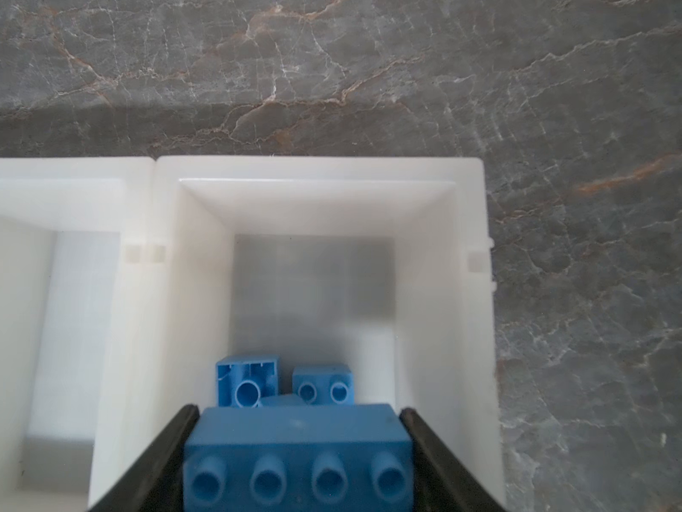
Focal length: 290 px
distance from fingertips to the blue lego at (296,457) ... 1.0 in
